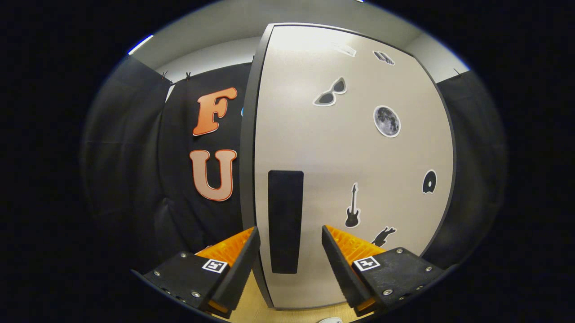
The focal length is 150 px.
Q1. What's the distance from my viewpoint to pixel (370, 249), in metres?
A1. 0.078

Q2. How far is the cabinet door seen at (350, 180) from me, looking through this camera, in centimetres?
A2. 14.5

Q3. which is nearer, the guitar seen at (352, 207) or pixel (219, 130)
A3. guitar seen at (352, 207)

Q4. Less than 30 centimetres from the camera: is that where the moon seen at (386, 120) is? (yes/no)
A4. Yes.

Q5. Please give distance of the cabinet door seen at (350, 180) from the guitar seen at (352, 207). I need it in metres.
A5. 0.035

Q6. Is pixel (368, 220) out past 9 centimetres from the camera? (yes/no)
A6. Yes.

